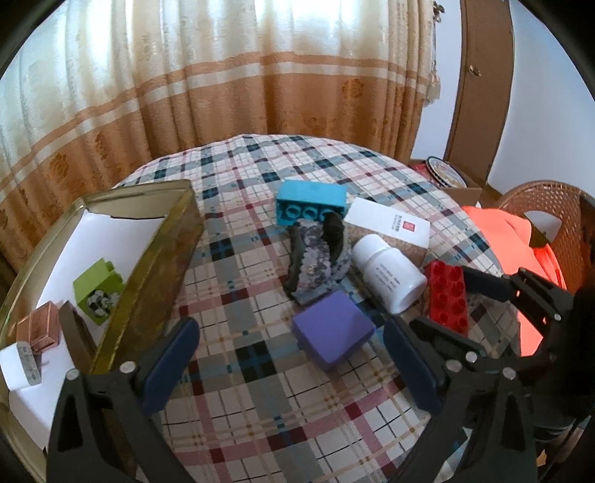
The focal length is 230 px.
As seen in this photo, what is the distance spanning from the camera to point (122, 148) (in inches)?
17.71

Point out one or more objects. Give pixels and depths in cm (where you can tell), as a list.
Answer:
- green block (99,294): 12.2 cm
- white plug (19,364)
- grey-violet rock (316,260): 14.9 cm
- gold tin (164,268): 14.4 cm
- white bottle (387,273): 13.9 cm
- teal brick (312,203): 19.4 cm

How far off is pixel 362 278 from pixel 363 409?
96 millimetres

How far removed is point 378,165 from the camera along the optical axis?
0.29 meters

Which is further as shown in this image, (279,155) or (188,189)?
(279,155)

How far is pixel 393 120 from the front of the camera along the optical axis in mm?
627

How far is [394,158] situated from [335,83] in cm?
36.9

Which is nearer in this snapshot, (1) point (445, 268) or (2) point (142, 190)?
(1) point (445, 268)

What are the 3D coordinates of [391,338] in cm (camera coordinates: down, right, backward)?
(4.1, 4.9, -9.7)

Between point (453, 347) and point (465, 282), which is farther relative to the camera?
point (465, 282)

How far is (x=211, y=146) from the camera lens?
0.37 metres

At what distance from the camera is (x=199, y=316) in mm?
153

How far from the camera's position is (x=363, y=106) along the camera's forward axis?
621mm

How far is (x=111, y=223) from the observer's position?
0.700ft

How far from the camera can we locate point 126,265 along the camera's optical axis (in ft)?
0.57

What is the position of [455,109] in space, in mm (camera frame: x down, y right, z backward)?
(-798, 908, -812)

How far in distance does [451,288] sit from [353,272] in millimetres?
79

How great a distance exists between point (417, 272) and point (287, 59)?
591 mm
